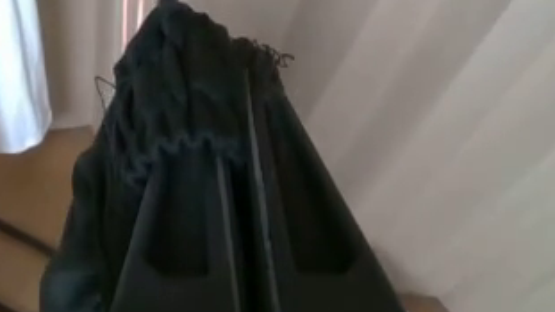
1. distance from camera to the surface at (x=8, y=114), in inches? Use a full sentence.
Looking through the camera, the surface at (x=8, y=114) is about 36.4 in away.
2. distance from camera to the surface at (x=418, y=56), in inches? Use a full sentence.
Looking through the camera, the surface at (x=418, y=56) is about 37.7 in away.
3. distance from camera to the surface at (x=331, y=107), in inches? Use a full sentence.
Looking through the camera, the surface at (x=331, y=107) is about 42.7 in away.
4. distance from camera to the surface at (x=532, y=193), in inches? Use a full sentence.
Looking through the camera, the surface at (x=532, y=193) is about 42.6 in away.
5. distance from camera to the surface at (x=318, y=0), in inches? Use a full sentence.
Looking through the camera, the surface at (x=318, y=0) is about 38.0 in away.
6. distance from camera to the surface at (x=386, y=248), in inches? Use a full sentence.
Looking through the camera, the surface at (x=386, y=248) is about 53.7 in away.
